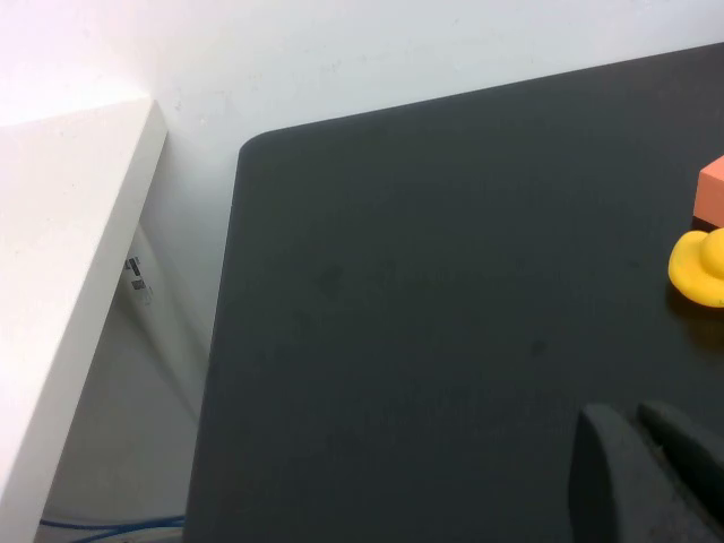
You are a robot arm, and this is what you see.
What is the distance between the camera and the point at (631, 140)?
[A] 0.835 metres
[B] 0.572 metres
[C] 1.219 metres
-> B
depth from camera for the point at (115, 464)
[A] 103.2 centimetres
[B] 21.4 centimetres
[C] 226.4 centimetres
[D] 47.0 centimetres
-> A
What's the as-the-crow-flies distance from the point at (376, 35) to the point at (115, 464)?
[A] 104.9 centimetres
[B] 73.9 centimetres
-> B
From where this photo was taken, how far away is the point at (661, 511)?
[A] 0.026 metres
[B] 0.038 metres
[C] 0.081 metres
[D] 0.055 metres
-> C
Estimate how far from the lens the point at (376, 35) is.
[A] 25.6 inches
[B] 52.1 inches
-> A
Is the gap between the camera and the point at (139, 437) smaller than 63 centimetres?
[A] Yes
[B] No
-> B
